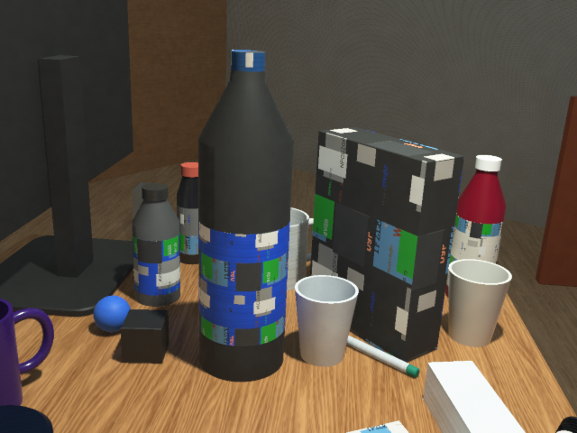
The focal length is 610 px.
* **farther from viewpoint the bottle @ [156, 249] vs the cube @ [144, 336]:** the bottle
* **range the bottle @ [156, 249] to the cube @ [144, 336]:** 5.2 inches
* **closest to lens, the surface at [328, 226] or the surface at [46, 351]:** the surface at [46, 351]
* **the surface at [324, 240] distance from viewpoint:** 28.0 inches
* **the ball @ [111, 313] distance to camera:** 25.9 inches
